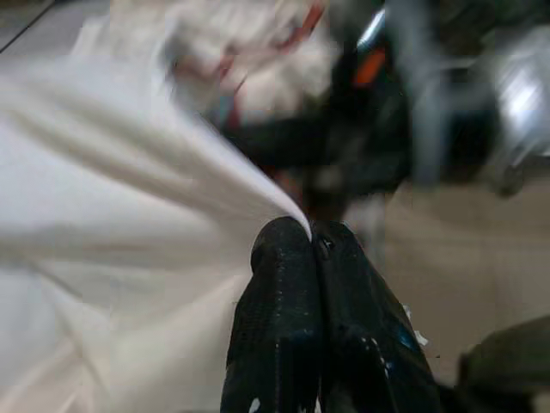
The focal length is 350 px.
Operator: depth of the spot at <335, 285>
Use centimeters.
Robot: 6.5
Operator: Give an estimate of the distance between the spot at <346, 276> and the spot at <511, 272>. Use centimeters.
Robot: 100.6
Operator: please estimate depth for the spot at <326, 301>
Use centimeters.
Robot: 6.4
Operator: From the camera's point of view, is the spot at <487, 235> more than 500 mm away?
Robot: yep
